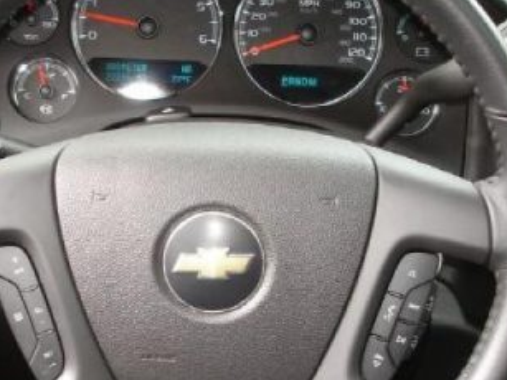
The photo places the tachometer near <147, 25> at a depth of 140 cm.
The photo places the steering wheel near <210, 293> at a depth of 121 cm.
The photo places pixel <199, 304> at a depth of 121 cm.
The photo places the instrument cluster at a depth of 141 cm.
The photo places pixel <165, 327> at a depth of 121 cm.
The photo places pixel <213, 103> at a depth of 142 cm.
